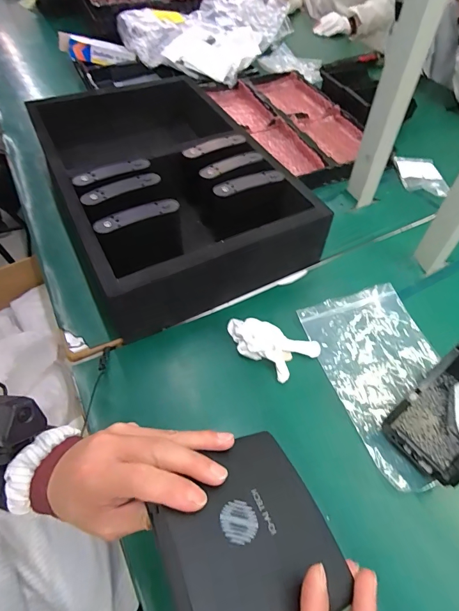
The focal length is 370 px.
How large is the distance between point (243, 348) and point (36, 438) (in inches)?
11.58

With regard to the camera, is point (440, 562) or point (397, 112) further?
point (397, 112)

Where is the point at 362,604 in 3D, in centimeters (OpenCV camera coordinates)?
(8.2, 18.2, 22.5)

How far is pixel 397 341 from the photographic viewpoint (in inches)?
22.33

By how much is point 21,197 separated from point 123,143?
0.27 m

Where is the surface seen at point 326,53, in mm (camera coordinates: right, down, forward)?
(396, -1021, 1442)

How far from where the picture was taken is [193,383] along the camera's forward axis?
53.6 centimetres

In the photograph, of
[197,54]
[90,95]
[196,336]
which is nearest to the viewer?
[196,336]

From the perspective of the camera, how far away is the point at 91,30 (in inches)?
47.56

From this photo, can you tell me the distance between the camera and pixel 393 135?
0.64 meters

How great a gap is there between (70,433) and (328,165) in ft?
2.39

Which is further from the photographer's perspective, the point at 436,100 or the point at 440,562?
the point at 436,100

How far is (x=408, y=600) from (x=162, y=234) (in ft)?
2.04

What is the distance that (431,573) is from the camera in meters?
0.41

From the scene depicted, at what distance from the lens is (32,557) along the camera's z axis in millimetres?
412

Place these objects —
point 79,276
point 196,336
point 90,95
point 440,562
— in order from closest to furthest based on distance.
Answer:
point 440,562 → point 196,336 → point 79,276 → point 90,95

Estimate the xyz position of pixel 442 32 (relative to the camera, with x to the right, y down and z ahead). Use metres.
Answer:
(0.631, -0.806, 1.037)

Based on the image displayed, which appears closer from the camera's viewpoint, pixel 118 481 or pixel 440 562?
pixel 118 481

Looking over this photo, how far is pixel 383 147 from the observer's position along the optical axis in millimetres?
653

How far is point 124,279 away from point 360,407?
361mm

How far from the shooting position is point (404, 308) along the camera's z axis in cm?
60.8

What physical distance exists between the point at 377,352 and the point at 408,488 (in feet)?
0.62

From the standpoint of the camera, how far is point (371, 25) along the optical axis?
1.41 m
